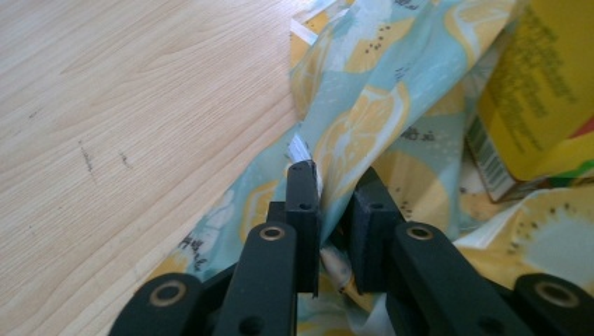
> Please report the distance between the lens and the point at (91, 49).
Approximately 245 mm.
> Which has the larger distance to the camera, the point at (465, 193) or the point at (28, 248)?
The point at (28, 248).
> Is the point at (146, 34) at less than 560 mm from the camera? Write 1 for yes and 0 for no.
1
> Taking 76 mm as the threshold, is the point at (451, 144) beyond it from the camera? Write 1 for yes and 0 for no.
1
